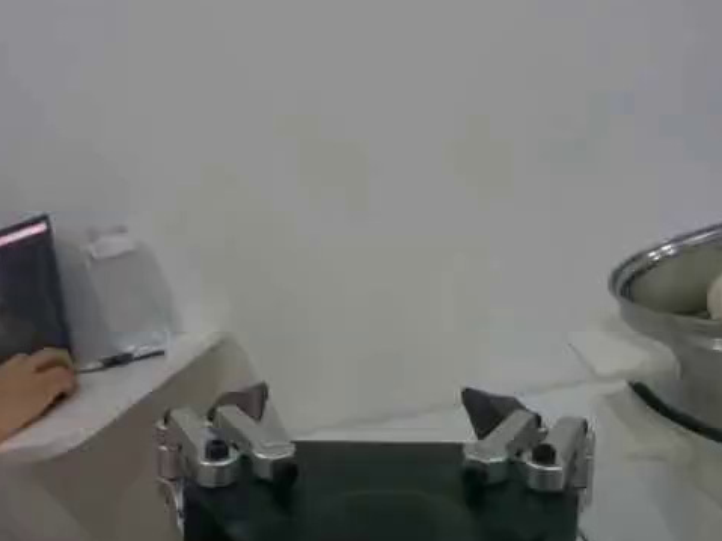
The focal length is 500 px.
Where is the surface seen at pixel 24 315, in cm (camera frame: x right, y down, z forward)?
(-58.4, 7.9, 83.5)

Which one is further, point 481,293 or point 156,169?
point 156,169

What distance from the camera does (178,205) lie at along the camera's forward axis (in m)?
0.80

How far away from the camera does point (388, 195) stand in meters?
0.72

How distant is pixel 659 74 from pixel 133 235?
797 mm

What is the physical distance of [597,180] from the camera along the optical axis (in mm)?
658

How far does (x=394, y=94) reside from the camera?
692 millimetres

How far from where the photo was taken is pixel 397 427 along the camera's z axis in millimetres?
751

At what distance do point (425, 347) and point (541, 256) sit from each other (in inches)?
8.35

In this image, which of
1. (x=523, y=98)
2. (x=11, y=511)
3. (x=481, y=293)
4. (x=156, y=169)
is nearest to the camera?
(x=523, y=98)

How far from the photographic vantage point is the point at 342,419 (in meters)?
0.81

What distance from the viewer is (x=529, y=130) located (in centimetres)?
66.3

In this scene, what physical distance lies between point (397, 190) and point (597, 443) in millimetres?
407

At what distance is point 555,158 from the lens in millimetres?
664

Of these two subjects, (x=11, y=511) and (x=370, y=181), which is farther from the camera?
(x=11, y=511)

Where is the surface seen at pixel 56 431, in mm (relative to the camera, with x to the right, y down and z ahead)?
(-325, 172, 514)

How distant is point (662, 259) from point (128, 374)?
65.1 cm

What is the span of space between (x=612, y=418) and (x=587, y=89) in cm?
43.9

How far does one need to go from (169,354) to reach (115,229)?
0.23 metres

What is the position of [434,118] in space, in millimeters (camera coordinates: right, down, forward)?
(101, -209, 687)

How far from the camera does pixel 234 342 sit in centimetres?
82.4

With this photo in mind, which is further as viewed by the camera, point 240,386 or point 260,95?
point 240,386

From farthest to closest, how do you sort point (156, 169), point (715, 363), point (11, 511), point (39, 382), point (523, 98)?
point (11, 511), point (156, 169), point (523, 98), point (39, 382), point (715, 363)
